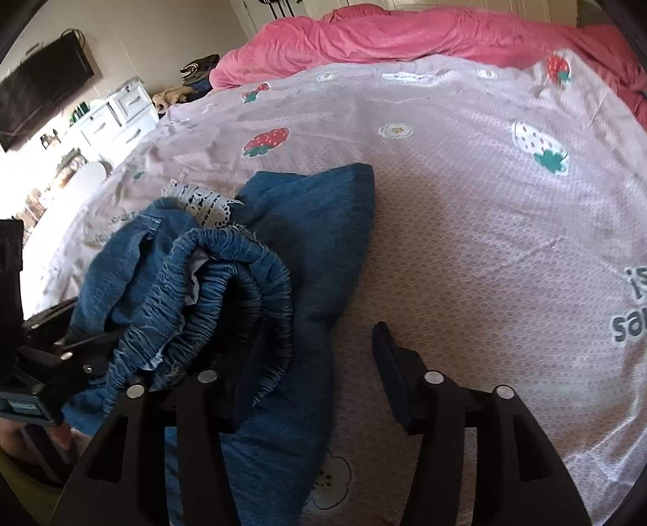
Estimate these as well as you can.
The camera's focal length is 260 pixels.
Seen from the camera, point 388,425 lies at a depth of 8.9 cm.
Point 371,286 lies at roughly 13.3 cm from the camera.
In terms of distance to the camera, between point 228,405 and point 530,296 the larger belongs to point 530,296.
The z-distance from the camera to point 256,452 is 7.9 cm.
Point 337,231 has a depth from the camera of 13.9 cm.
From the lens, point 330,446 is about 9.0 cm away.
